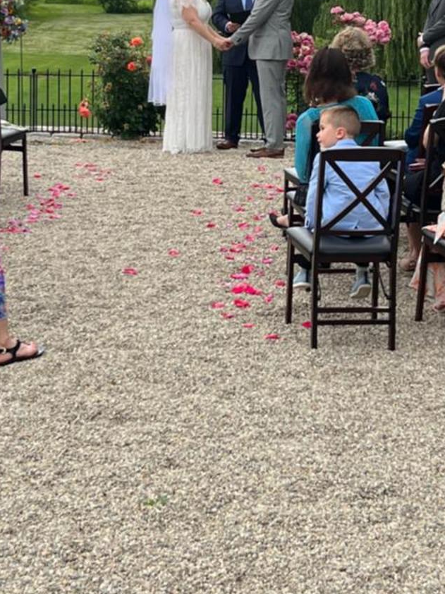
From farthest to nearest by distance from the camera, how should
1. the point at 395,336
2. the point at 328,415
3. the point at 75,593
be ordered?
the point at 395,336 > the point at 328,415 > the point at 75,593

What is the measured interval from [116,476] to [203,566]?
0.88 meters

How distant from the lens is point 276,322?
24.1 feet

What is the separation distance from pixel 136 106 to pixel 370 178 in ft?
30.1

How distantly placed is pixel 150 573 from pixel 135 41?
1225cm

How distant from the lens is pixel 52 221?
10399mm

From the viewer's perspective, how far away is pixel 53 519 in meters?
4.61

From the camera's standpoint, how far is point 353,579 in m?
4.12

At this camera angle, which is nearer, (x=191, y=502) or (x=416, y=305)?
(x=191, y=502)

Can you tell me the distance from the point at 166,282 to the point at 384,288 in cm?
154

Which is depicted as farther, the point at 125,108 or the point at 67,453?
the point at 125,108

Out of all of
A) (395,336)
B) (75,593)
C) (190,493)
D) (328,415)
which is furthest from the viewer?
(395,336)

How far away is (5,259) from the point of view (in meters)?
8.89

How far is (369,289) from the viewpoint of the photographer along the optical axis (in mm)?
7906

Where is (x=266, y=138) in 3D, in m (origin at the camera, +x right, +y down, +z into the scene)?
(0.55, -1.99, 14.58)

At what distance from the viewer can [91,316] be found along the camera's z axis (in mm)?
7424

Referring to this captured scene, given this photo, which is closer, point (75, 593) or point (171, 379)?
point (75, 593)

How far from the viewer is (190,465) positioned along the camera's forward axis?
16.8 feet

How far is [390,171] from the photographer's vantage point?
21.8 feet

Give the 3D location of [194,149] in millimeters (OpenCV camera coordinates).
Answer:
(-355, -1852, 14639)

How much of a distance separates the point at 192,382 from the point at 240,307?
1.51m

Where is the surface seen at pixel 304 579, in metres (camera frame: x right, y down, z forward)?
(0.28, 0.96, 4.13)

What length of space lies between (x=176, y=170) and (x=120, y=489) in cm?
867
